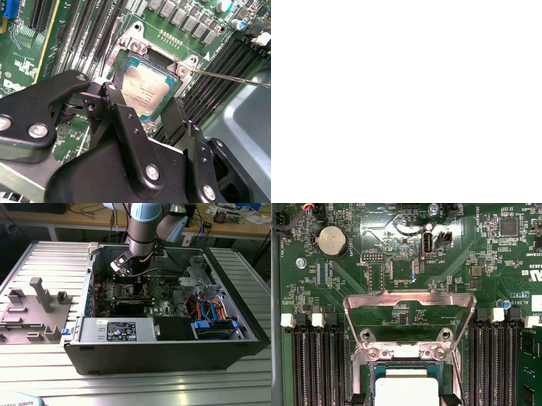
Is the separation between point x=318, y=359 and the camera under 36 cm?
a) No
b) Yes
b)
Under 40 cm from the camera, point x=473, y=375?
a) No
b) Yes
b)
Please report the distance between the lens and the cpu cover seen at x=409, y=299.
a) 10.6 cm
b) 16.0 cm
c) 7.0 cm
d) 4.6 cm
b)
Say whether the coin battery seen at x=331, y=241 is located less than 31 cm from the camera that shot this.
a) No
b) Yes
b)
